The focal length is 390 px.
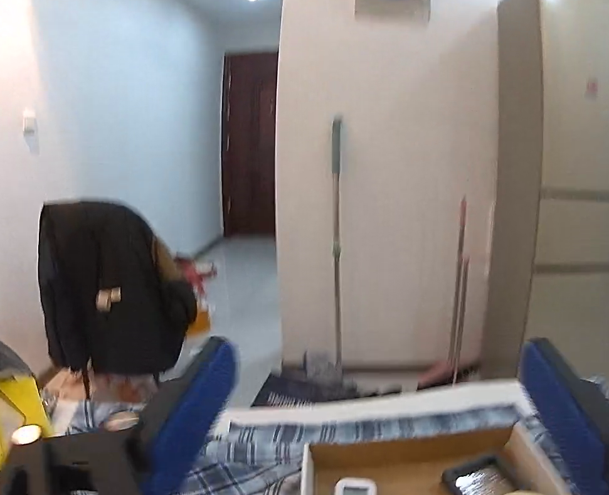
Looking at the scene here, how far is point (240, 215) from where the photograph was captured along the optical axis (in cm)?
444.5

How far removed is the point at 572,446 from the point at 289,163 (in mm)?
1593

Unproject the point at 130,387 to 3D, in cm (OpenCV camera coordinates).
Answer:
(-85.1, 65.4, 162.2)

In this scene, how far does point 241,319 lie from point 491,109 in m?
1.930

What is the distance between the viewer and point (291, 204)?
1642 millimetres

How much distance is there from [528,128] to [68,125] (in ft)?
7.386

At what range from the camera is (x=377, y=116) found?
1506 mm

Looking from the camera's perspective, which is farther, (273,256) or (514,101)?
(273,256)

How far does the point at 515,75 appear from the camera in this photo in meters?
1.169

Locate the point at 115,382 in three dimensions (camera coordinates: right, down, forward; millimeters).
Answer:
(-960, 653, 1661)

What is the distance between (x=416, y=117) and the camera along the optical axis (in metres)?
1.479

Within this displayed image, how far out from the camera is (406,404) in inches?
19.28

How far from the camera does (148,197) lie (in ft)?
9.330

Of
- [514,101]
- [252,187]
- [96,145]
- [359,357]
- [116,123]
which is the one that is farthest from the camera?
[252,187]

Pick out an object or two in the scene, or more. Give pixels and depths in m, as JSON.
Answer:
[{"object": "black square case", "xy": [479, 480], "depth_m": 0.314}, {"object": "shallow cardboard box", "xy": [542, 463], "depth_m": 0.289}]

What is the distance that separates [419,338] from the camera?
169.4cm

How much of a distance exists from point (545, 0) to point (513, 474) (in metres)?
1.280

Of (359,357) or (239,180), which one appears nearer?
(359,357)
